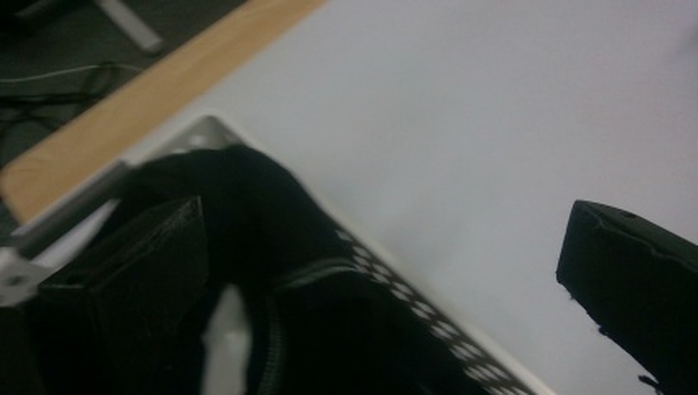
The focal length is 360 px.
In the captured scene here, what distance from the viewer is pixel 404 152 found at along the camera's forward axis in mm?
315

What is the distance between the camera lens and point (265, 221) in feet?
0.66

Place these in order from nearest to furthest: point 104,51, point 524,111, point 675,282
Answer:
point 675,282
point 524,111
point 104,51

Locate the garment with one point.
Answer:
[247, 198]

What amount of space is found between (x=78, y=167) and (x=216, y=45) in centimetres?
19.3

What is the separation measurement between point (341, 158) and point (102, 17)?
1536 mm

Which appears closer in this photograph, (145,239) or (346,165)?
(145,239)

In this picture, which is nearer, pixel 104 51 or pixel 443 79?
pixel 443 79

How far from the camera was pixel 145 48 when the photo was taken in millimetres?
1257

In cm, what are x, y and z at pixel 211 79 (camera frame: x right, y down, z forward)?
(-14.8, -12.7, 38.3)

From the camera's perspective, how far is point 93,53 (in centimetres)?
127.4

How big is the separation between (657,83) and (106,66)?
1504 mm

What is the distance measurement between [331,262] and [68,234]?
170 millimetres

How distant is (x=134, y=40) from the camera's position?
4.207 feet

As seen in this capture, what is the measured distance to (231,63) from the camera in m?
0.39

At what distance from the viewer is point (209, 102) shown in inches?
13.85

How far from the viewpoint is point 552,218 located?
0.28m

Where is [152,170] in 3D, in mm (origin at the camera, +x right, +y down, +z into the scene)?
(-122, -17, 220)
